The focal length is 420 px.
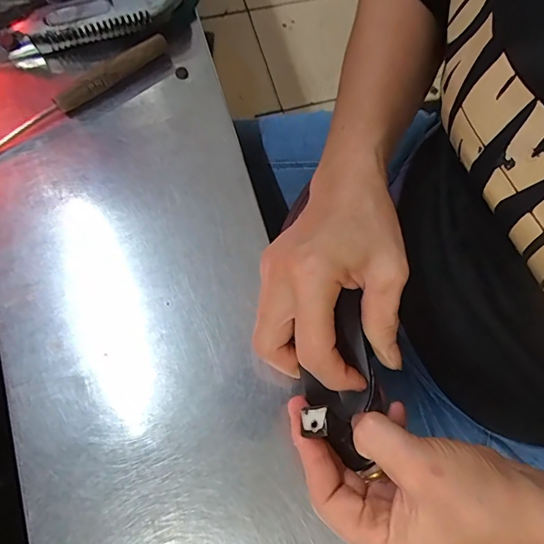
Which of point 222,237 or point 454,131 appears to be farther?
point 222,237

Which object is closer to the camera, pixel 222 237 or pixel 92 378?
pixel 92 378

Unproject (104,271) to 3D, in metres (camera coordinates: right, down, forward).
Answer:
(-0.118, 0.001, 0.313)

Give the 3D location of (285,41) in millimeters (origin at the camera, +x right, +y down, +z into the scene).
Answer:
(51, -763, 1480)

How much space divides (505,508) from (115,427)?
233 millimetres

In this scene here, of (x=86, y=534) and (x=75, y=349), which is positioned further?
(x=75, y=349)

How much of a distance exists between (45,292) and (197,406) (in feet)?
0.440

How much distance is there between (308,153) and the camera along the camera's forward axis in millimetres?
436

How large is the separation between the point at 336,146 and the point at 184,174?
129 mm

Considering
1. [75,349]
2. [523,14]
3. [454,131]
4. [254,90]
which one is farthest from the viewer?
[254,90]

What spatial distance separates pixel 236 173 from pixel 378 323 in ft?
0.562

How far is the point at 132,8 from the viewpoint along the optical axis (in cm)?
36.4

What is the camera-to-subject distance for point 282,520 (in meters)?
0.257

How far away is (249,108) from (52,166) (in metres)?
1.071

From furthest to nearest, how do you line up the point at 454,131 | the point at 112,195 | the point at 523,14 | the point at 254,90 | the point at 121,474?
the point at 254,90, the point at 112,195, the point at 121,474, the point at 454,131, the point at 523,14

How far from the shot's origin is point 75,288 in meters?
0.309

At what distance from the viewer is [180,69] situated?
37.3 cm

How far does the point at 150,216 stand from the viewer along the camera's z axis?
0.331 meters

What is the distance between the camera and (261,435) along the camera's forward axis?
10.89 inches

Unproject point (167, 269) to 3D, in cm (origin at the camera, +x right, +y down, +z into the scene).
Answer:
(-7.5, -0.1, 31.6)

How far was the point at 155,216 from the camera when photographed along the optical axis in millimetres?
331

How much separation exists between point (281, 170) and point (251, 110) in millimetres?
980

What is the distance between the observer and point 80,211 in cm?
32.7
